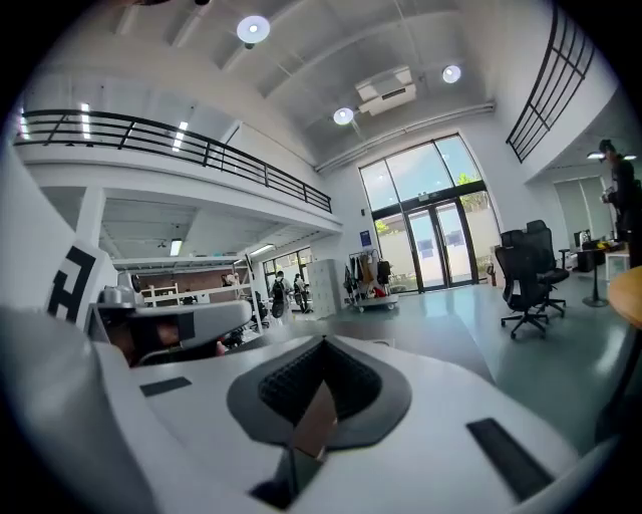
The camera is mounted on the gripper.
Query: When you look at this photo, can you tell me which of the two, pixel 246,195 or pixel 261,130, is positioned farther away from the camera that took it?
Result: pixel 261,130
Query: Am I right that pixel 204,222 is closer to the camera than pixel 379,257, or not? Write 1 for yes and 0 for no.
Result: 1
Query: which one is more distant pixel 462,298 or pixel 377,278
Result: pixel 377,278
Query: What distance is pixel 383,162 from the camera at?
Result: 439 cm
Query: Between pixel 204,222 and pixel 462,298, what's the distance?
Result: 577 cm
